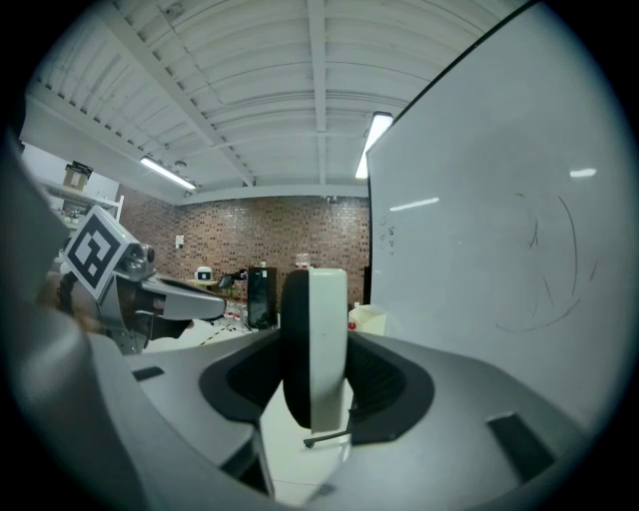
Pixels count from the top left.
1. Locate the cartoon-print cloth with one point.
This image doesn't seem to have a cartoon-print cloth in it.
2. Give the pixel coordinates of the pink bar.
I'd need a view that shows the pink bar, and this one doesn't.
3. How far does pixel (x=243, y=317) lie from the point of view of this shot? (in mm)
2278 mm
